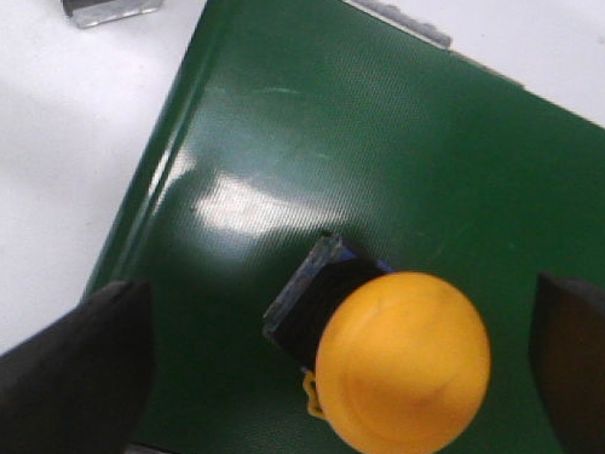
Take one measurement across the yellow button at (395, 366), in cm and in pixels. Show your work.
Real span: about 3.9 cm
Edge pixels: (316, 366), (489, 366)
Span in pixels = 489 - 316 = 173 px
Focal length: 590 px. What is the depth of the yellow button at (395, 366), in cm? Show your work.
Depth = focal length * real span / span in pixels = 590 * 3.9 / 173 = 13.3 cm
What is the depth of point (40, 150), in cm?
23.5
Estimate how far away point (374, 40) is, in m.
0.197
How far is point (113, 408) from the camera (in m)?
0.092
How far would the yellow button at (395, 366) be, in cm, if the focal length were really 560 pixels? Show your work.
Depth = focal length * real span / span in pixels = 560 * 3.9 / 173 = 12.6 cm
